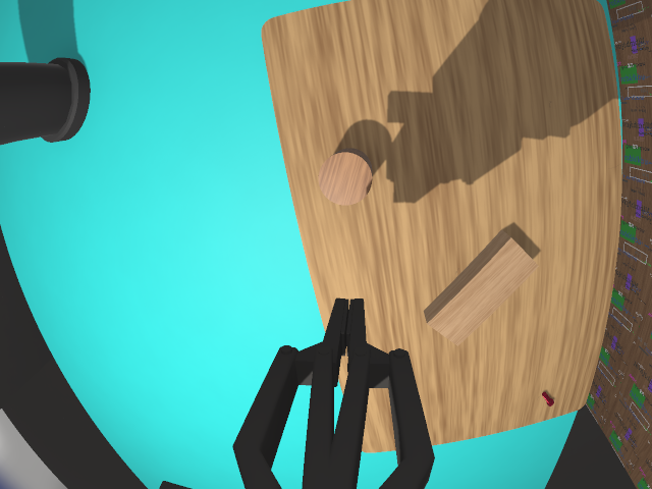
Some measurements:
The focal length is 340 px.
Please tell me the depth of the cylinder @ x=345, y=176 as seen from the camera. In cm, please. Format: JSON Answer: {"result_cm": 21.6}
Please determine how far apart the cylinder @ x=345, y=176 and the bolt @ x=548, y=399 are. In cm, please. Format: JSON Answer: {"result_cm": 35.0}
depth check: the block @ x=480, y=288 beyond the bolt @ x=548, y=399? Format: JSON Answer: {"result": false}
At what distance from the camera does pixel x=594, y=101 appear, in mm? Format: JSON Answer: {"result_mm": 210}
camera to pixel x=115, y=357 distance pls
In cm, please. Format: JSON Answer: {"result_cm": 37.8}
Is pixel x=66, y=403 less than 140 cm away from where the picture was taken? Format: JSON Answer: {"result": false}
